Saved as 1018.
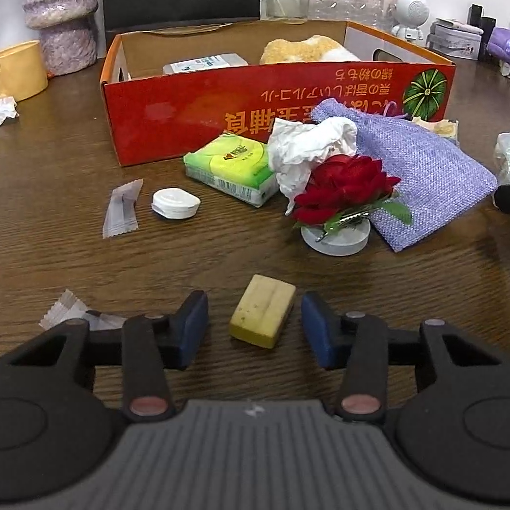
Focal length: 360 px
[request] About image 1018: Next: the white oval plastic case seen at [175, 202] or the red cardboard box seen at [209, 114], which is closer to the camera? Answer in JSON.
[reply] {"estimate": "white oval plastic case"}
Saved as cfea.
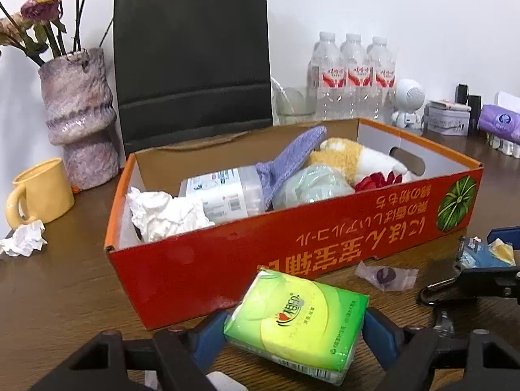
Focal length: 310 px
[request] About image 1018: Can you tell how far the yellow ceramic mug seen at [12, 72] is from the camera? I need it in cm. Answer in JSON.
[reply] {"estimate_cm": 41.2}
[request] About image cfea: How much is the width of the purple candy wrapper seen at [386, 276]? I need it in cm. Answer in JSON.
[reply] {"estimate_cm": 2.0}
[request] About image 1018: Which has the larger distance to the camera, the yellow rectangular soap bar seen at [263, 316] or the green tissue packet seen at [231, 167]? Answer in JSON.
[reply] {"estimate": "green tissue packet"}
